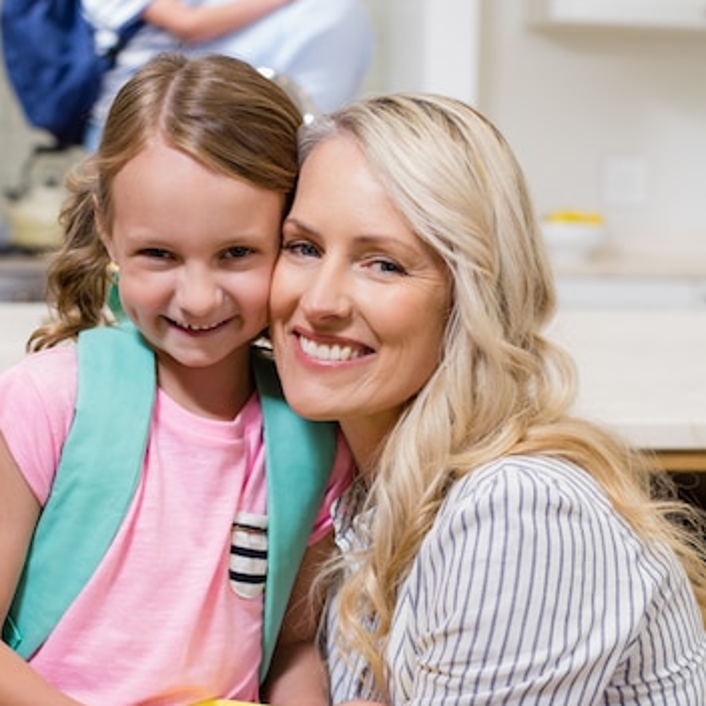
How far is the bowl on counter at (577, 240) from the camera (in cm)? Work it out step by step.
Endpoints: (541, 231), (605, 231)
Actual size ≈ 17.7 cm
Size in pixels = 605 − 541 = 64 px
Focal length ≈ 1720 px
Distance = focal length × actual size ÷ size in pixels = 1720 × 17.7 ÷ 64 = 475.7 cm
